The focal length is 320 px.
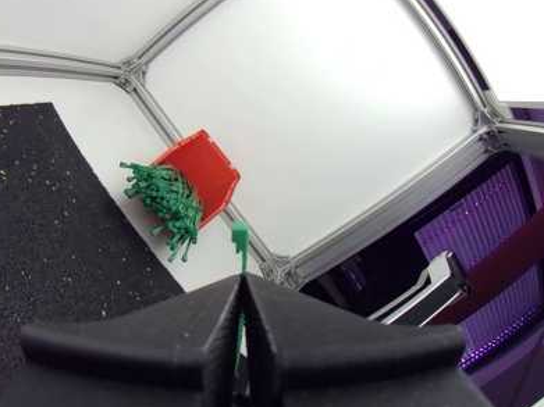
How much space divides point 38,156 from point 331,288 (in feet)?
4.552

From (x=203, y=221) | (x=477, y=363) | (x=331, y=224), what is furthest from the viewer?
(x=477, y=363)

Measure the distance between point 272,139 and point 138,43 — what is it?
440 mm

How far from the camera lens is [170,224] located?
1.504 feet

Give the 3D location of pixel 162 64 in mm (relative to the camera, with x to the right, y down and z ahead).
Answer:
(-294, -381, 765)

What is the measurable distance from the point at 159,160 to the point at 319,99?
445 millimetres

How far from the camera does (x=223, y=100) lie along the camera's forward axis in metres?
0.785

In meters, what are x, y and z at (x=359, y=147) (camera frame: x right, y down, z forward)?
(0.229, -0.143, 0.791)

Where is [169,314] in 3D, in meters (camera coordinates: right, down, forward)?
(-0.021, 0.023, 0.059)

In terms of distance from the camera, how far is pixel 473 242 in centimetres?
253.4

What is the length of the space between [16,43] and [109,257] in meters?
0.416

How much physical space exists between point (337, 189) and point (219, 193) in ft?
1.089

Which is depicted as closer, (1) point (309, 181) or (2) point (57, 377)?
(2) point (57, 377)

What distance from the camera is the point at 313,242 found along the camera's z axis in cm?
87.3

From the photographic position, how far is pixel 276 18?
27.99 inches

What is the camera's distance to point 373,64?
72.7cm

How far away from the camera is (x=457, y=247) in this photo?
101.24 inches

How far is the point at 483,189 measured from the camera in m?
2.396

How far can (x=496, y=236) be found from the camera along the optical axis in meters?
2.493

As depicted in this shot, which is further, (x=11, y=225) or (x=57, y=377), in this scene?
(x=11, y=225)

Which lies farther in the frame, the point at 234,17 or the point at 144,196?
the point at 234,17

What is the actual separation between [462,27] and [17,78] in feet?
3.125

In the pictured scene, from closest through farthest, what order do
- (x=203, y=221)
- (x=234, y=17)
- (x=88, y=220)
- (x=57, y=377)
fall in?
1. (x=57, y=377)
2. (x=88, y=220)
3. (x=203, y=221)
4. (x=234, y=17)
